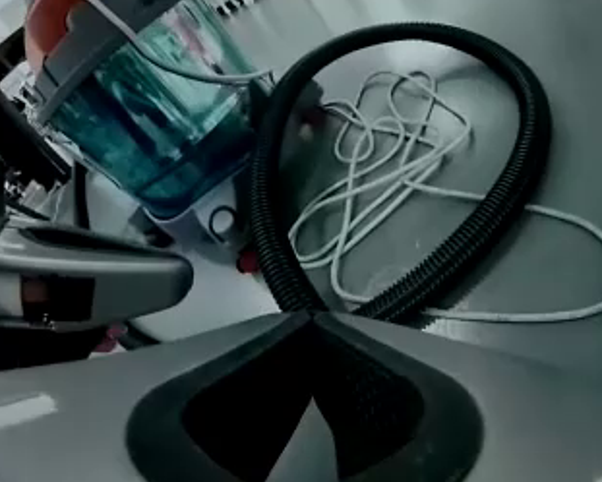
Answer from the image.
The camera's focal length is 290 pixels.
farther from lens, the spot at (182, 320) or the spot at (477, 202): spot at (182, 320)
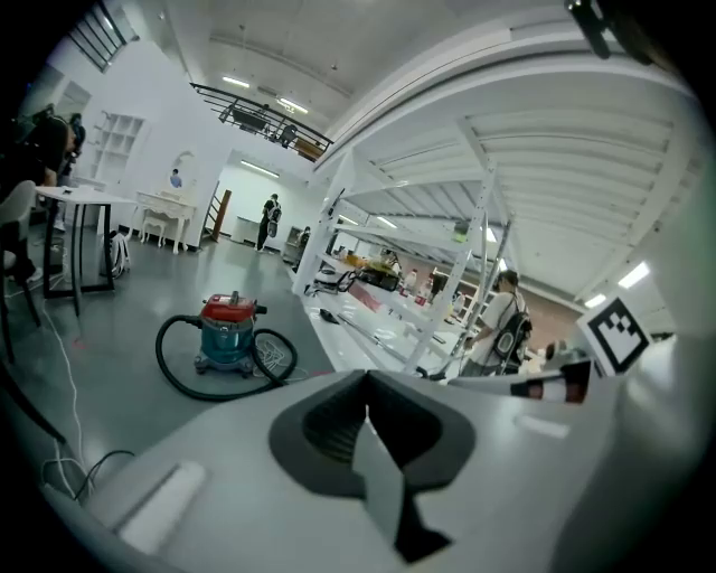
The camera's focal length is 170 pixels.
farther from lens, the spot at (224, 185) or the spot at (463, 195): spot at (224, 185)
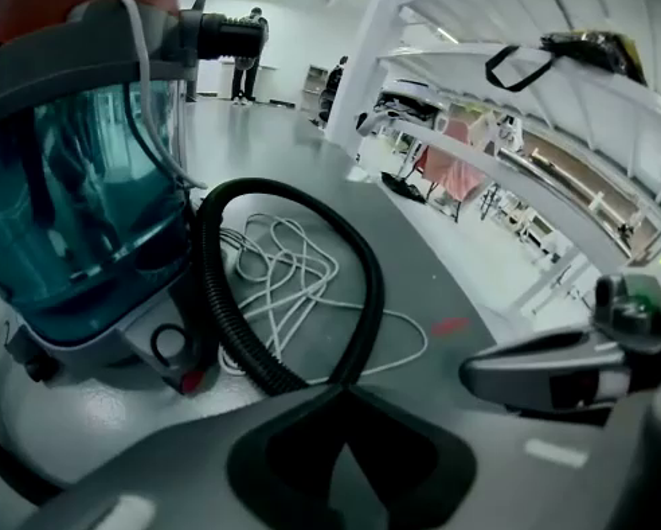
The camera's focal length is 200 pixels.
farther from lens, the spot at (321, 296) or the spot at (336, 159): spot at (336, 159)
